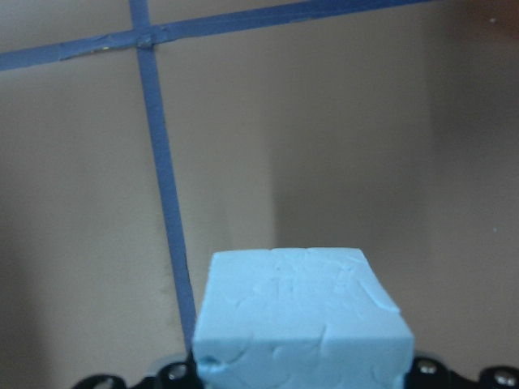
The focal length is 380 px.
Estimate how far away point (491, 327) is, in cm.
21.8
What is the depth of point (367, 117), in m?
0.21
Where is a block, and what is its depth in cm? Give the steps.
Pixel: (293, 318)
Endpoints: (198, 318), (401, 318)
Apparent size = 401 − 198 = 203 px
Real size ≈ 5.8 cm
Distance from the camera = focal length × real size / apparent size = 380 × 5.8 / 203 = 10.9 cm
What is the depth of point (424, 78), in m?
0.20
